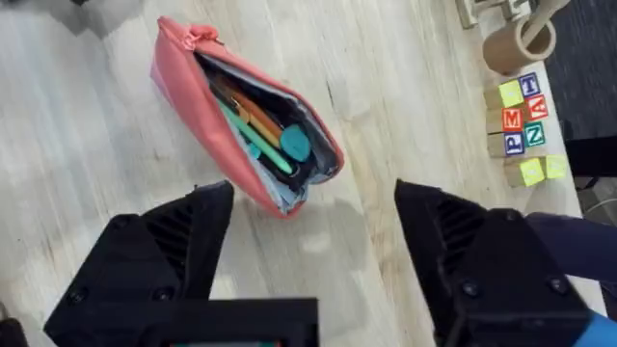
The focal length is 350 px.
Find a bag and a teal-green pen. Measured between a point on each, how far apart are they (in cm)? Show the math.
Bag: at (183, 87), depth: about 32.4 cm
Teal-green pen: at (262, 146), depth: about 37.3 cm
Offset in the image plane: about 8.3 cm
Depth offset = 37.3 - 32.4 = 4.9 cm
Distance = sqrt(offset in the image plane^2 + depth offset^2) = sqrt(8.3^2 + 4.9^2) = 9.6 cm
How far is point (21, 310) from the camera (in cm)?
35.7
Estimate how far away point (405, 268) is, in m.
0.445
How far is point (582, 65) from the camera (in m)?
1.573
